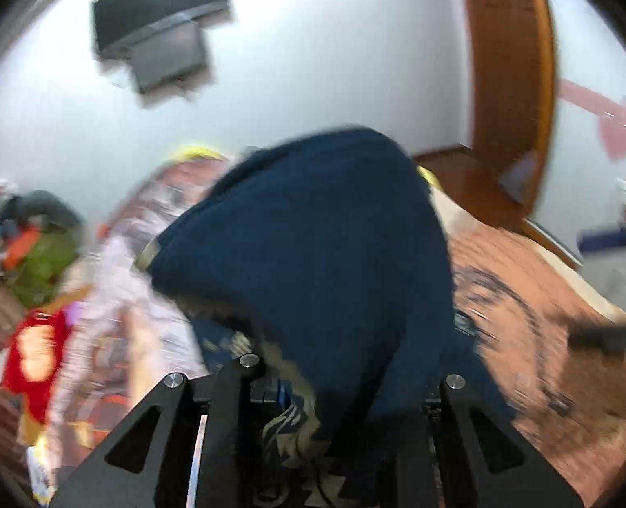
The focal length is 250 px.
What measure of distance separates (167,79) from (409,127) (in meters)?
1.62

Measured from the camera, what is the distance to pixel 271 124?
1.29m

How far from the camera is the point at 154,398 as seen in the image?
5.6 centimetres

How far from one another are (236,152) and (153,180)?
804 millimetres

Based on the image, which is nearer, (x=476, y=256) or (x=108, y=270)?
(x=476, y=256)

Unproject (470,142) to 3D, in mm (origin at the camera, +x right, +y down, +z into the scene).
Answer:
(1399, -991, 1737)

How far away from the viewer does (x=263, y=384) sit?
7.4cm

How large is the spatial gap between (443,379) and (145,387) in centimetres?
36.2

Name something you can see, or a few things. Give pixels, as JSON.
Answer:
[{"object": "red plush toy", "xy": [34, 355]}, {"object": "navy patterned garment", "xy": [323, 249]}]

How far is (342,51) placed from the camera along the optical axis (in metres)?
1.12

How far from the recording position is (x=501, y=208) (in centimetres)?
120.7

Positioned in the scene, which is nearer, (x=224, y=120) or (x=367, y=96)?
(x=224, y=120)

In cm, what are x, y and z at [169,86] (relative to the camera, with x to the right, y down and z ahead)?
(-75.1, -87.0, 92.9)

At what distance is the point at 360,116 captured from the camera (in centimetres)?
143.7

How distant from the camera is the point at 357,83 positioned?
1284 mm

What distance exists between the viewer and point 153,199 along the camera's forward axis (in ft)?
1.77

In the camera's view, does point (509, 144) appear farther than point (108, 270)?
Yes

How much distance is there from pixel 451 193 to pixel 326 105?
0.96 metres
